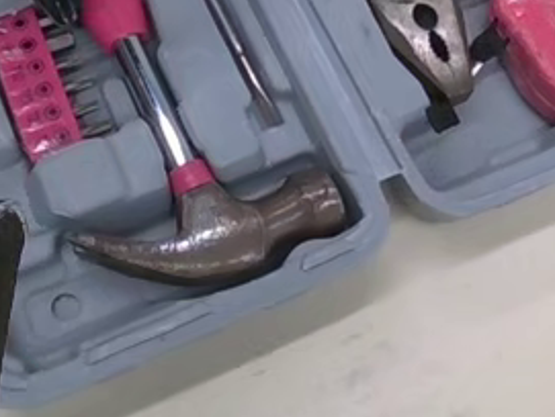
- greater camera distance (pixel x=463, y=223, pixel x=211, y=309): pixel x=463, y=223
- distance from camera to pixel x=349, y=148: 22.6 cm
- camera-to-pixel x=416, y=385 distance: 22.6 cm
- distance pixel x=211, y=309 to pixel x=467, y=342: 7.5 cm
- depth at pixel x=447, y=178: 23.5 cm
